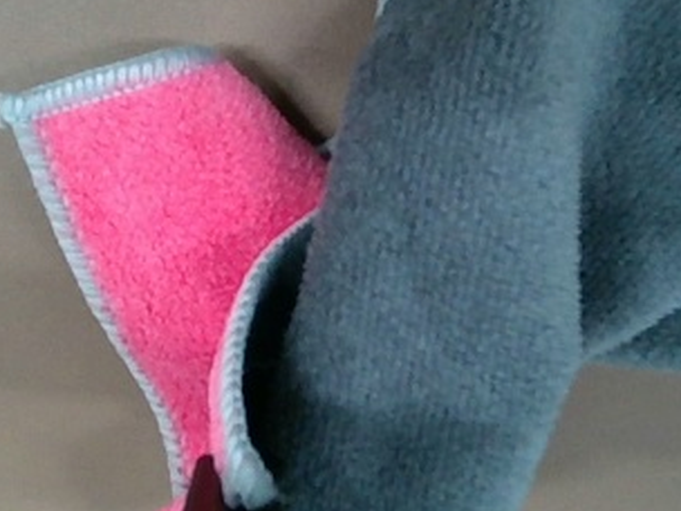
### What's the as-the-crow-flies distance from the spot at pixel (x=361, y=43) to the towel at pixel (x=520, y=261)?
About 6.3 cm.

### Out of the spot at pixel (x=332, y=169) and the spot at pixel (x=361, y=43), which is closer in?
The spot at pixel (x=332, y=169).

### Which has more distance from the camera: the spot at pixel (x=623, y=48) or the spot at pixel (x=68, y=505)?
The spot at pixel (x=68, y=505).

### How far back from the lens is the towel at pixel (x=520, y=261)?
About 14.5 cm.

